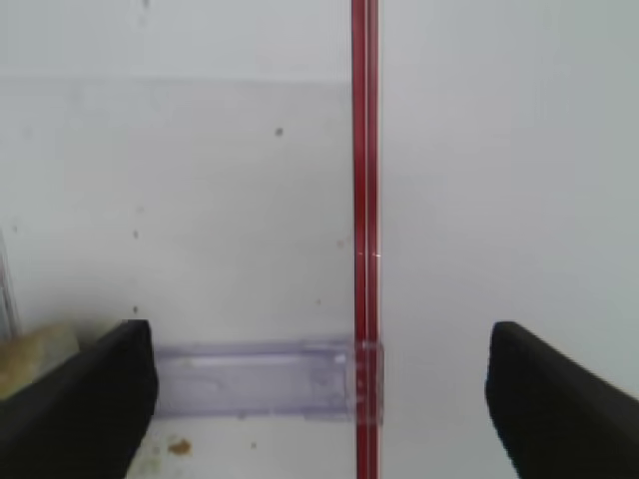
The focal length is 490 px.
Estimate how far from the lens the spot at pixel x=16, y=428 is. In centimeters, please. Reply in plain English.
From the viewpoint of this photo, the spot at pixel x=16, y=428 is 7.3 centimeters away.
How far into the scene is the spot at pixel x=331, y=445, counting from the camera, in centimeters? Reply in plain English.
Looking through the camera, the spot at pixel x=331, y=445 is about 23.7 centimeters away.
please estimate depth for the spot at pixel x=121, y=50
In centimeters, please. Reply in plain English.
The spot at pixel x=121, y=50 has a depth from the camera of 19.4 centimeters.
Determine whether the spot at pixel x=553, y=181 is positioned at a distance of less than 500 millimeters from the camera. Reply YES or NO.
YES
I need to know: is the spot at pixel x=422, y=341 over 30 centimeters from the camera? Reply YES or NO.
NO
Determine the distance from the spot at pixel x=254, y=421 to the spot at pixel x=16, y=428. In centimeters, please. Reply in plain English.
The vector from the spot at pixel x=254, y=421 to the spot at pixel x=16, y=428 has a length of 17.3 centimeters.
